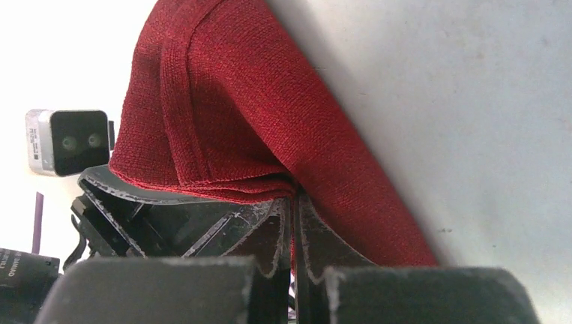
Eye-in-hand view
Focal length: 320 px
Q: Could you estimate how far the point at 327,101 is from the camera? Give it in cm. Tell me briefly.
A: From the lens, the point at 327,101 is about 11 cm away.
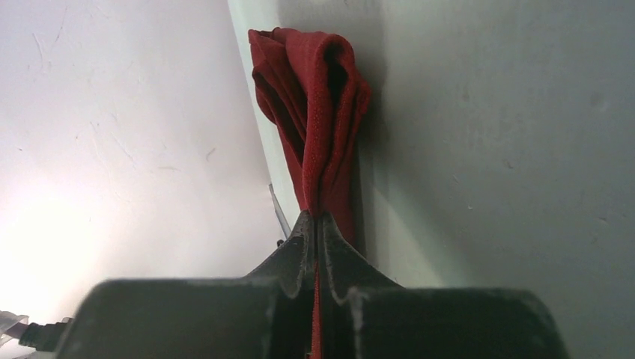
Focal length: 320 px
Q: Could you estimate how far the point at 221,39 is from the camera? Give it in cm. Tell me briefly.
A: From the lens, the point at 221,39 is about 65 cm away.
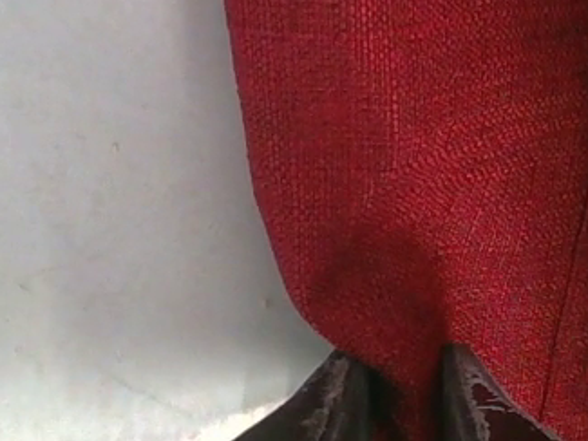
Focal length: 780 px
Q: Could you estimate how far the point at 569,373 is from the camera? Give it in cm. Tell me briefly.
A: From the lens, the point at 569,373 is about 16 cm away.
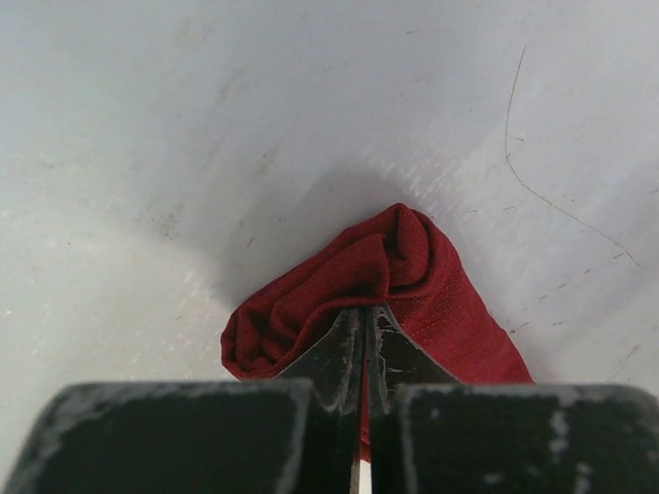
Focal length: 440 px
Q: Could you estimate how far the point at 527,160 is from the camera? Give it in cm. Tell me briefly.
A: From the lens, the point at 527,160 is about 15 cm away.
